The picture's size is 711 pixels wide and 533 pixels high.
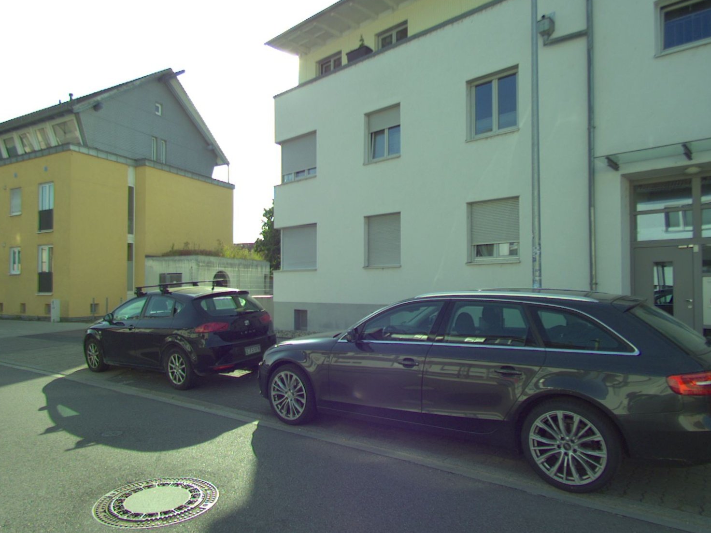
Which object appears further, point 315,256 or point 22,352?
point 315,256

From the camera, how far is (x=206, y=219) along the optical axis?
27048 millimetres

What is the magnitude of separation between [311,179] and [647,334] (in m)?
11.7

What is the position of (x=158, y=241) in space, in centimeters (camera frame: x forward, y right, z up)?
(2376, -1002, 124)

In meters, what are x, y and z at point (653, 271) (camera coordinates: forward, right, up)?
(9.47, 5.50, -0.08)

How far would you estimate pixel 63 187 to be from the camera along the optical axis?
20.3 metres

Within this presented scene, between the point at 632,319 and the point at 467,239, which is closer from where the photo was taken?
the point at 632,319

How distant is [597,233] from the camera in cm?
947

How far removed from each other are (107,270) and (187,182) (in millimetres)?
6613

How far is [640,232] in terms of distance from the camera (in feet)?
31.8

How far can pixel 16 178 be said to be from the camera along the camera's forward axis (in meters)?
22.0

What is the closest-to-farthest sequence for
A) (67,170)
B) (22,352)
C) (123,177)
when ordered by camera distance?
(22,352) → (67,170) → (123,177)

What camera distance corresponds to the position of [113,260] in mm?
22094

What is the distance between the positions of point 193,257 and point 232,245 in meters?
7.53

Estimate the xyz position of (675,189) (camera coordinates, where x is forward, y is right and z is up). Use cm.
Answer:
(1156, 715, 167)

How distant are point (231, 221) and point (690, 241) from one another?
2423 centimetres

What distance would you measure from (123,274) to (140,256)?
115 cm

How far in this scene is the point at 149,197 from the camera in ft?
76.4

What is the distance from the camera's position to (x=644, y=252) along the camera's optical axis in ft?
31.5

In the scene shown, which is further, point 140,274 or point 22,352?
point 140,274

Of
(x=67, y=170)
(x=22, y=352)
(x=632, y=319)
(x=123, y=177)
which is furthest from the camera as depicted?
(x=123, y=177)

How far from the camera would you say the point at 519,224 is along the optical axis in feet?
34.8

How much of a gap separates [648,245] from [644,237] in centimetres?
15
